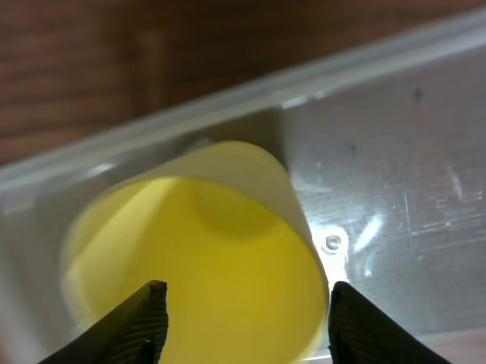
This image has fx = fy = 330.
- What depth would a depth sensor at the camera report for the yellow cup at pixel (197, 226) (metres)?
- 0.162 m
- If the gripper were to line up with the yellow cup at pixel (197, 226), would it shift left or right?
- left
